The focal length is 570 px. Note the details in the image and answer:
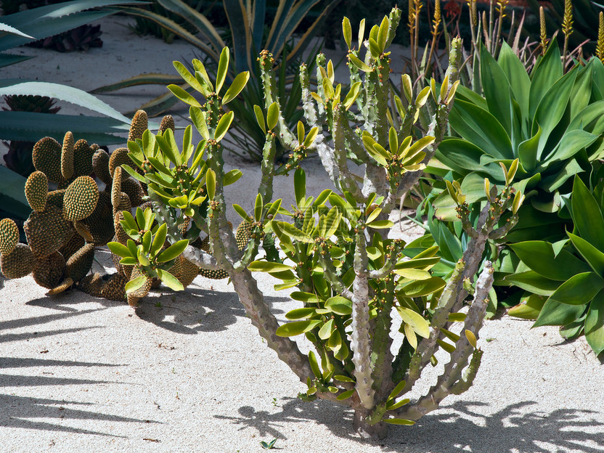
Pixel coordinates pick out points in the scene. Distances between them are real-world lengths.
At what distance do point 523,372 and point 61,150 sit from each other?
2.23 m

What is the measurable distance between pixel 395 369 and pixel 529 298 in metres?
0.98

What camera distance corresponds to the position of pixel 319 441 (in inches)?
67.3

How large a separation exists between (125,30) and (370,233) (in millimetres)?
5946

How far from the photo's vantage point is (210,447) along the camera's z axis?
165 centimetres

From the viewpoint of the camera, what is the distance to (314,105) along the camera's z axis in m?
1.78

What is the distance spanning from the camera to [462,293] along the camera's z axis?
1.54 metres

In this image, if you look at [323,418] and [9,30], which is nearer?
[323,418]

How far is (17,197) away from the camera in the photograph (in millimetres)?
2718

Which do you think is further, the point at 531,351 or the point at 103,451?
the point at 531,351

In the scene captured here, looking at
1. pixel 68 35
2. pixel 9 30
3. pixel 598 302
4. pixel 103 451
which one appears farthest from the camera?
pixel 68 35

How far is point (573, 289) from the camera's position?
2.16m

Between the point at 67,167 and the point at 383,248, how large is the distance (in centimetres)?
167

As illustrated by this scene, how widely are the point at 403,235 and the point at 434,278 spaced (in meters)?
1.90

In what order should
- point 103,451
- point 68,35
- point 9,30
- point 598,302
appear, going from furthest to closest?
point 68,35
point 9,30
point 598,302
point 103,451

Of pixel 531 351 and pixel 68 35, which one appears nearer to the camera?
pixel 531 351

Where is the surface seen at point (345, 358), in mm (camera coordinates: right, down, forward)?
(123, 374, 1631)

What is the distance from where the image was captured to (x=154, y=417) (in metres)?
1.76

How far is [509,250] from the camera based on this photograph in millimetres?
2563

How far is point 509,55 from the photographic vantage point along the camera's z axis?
257cm

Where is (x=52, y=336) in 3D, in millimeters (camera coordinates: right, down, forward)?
(-955, 421, 2205)

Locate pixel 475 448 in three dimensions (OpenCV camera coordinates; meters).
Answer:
(0.52, 0.66, 1.71)

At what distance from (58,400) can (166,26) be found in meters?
3.37
